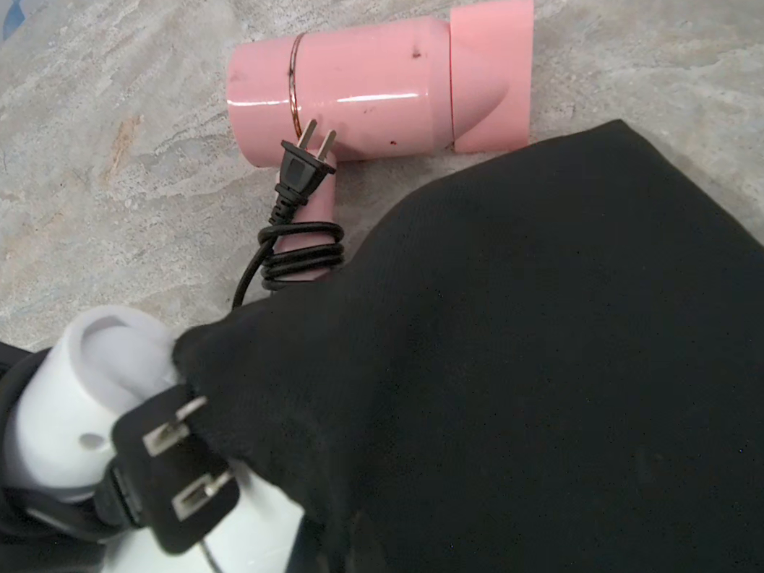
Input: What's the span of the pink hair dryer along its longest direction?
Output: 0.143 meters
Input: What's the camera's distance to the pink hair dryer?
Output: 0.220 meters
